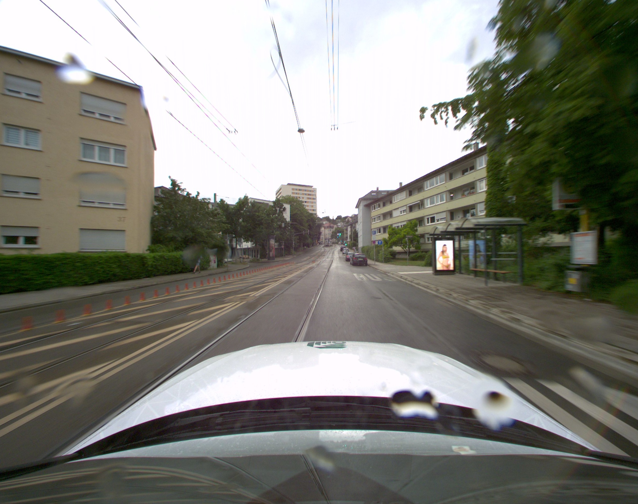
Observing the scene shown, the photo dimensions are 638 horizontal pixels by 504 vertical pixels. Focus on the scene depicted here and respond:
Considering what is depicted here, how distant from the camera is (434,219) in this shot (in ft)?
125

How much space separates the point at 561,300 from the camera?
20.5ft

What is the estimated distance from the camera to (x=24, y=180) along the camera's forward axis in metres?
13.4

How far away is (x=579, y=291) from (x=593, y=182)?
10.0 ft

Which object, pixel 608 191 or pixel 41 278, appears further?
pixel 41 278

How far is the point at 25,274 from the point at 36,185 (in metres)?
7.13

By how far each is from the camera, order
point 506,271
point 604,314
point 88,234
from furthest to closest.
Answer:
point 88,234, point 506,271, point 604,314

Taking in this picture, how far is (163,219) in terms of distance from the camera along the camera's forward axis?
21.9 m

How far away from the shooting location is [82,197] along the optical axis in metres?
14.6

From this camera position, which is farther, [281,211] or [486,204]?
[281,211]

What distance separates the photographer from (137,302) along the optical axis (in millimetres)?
7852

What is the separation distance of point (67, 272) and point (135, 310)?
781 cm

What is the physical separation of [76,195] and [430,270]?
22.6 meters

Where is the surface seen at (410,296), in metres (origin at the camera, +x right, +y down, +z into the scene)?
(2.94, 1.54, 8.05)

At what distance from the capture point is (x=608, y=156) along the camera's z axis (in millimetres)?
5030

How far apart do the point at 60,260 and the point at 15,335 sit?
8397 mm

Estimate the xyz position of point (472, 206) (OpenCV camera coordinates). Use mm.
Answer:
(19489, -5683, 31149)

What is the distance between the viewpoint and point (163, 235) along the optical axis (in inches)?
1007

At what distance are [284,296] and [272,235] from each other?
40.0 meters

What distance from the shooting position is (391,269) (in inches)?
729

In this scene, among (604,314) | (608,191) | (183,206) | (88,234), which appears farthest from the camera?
(183,206)

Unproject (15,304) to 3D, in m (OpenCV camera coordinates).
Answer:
(-9.98, 1.73, 7.74)

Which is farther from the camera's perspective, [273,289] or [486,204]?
[486,204]
